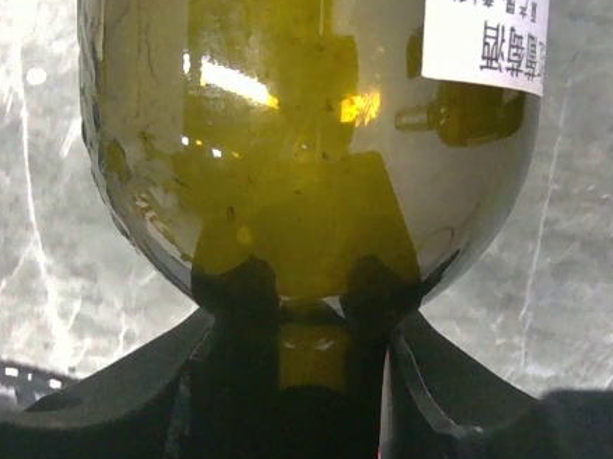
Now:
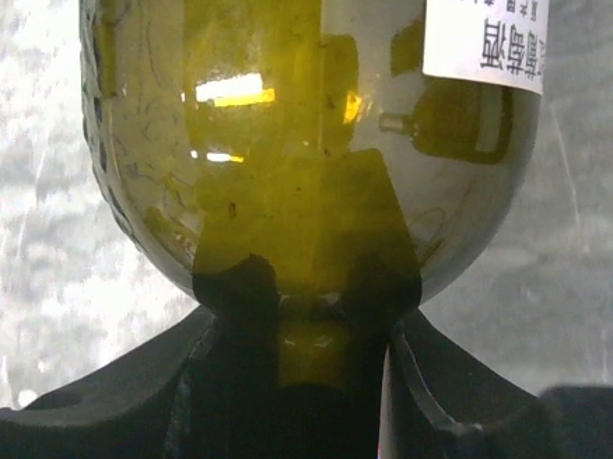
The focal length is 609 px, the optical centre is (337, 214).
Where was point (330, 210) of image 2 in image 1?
moved
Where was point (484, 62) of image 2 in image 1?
moved
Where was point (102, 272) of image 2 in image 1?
out of view
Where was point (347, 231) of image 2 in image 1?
moved
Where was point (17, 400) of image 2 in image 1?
[28, 77]
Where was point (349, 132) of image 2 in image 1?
moved
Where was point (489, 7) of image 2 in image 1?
moved
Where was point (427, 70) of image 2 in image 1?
moved
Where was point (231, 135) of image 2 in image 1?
moved
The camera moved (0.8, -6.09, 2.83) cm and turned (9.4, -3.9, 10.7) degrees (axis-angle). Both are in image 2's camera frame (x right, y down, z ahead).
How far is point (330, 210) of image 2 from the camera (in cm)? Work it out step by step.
Same point in image 1: it moved, so can't triangulate
Depth ≈ 9.5 cm
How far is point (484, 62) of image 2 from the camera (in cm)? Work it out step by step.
Same point in image 1: it moved, so can't triangulate
Depth ≈ 9.7 cm
